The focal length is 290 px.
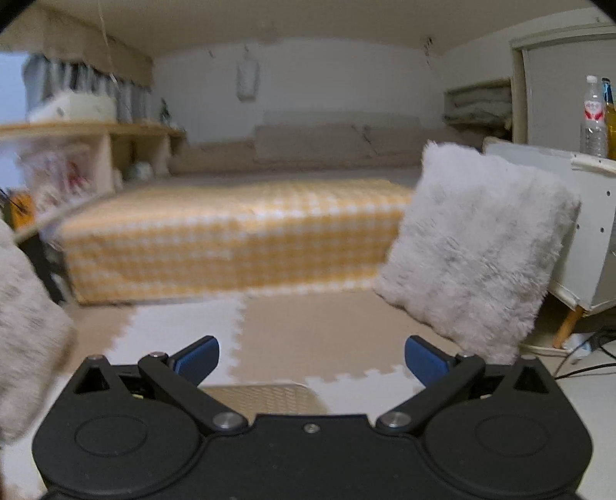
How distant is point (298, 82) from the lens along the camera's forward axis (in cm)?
175.1

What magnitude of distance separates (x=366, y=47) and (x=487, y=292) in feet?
6.890

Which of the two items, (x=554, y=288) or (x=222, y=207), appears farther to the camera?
(x=222, y=207)

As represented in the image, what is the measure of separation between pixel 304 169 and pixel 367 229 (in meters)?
1.132

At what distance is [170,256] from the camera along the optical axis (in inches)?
23.94

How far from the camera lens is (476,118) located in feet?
4.950

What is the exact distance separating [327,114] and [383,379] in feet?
6.372

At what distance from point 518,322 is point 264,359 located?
45.2 centimetres

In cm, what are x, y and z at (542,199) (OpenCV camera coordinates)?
(38.7, -11.3, 35.9)

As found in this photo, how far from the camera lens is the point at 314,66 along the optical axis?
170.5 centimetres

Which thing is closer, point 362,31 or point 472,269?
point 472,269

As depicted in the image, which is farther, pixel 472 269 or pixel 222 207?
pixel 222 207

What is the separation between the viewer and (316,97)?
71.48 inches

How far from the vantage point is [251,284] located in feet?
2.220

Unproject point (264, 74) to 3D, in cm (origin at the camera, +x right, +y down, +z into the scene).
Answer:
(-34.8, -137.5, 169.1)

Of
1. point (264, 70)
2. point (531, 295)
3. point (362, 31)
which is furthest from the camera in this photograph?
point (264, 70)

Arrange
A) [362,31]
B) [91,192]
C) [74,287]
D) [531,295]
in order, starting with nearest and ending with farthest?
[531,295], [74,287], [91,192], [362,31]

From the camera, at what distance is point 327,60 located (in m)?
1.691

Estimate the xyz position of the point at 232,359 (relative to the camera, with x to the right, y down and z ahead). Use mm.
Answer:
(-145, 166, 483)

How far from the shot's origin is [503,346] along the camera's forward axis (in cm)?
40.9

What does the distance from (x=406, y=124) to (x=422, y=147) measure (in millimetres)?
390

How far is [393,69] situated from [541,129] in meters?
1.206

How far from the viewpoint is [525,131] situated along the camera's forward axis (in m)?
1.178
